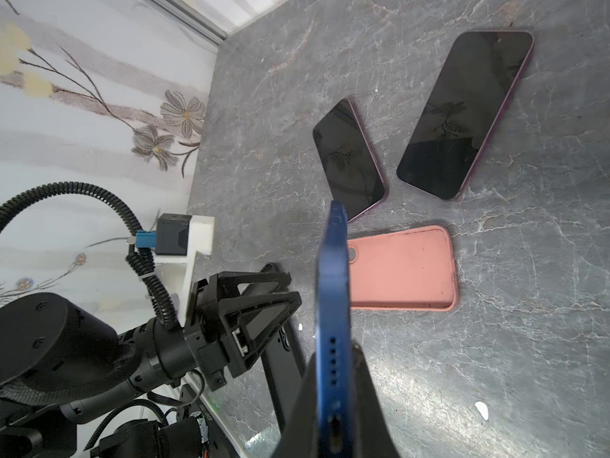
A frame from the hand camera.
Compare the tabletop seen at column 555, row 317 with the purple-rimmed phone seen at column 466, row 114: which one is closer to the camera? Closer: the tabletop
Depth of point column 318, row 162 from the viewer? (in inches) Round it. Close to 15 in.
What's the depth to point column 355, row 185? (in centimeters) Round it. The depth is 31 cm.
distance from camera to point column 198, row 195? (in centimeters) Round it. Around 65 cm.
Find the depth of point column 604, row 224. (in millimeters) It's 157 mm away.
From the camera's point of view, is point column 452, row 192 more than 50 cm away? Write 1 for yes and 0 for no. 0
